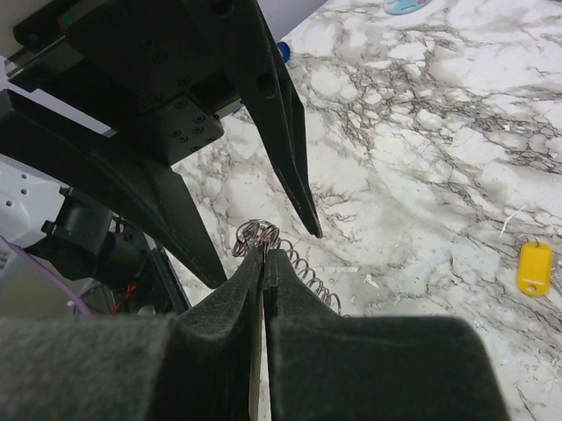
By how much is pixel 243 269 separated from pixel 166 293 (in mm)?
363

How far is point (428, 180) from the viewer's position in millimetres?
374

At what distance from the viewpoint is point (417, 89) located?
0.45 meters

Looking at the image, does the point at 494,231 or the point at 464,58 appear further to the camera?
the point at 464,58

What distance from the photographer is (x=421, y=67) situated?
0.47 metres

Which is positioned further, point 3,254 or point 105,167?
point 3,254

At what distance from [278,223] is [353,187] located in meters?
0.10

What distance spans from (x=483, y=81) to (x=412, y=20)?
7.38 inches

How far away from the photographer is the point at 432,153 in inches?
15.35

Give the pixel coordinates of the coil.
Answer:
(309,267)

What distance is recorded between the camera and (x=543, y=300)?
0.27 meters

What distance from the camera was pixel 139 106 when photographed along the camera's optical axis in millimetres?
155

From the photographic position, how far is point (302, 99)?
0.54 m

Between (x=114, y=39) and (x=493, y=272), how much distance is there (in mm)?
323

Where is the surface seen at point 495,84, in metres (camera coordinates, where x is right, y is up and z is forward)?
(0.252, 0.151, 0.404)

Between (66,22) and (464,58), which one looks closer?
(66,22)

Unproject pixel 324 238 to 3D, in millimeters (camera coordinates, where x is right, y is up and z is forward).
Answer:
(47, -29, 389)

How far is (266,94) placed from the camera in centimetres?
13.4
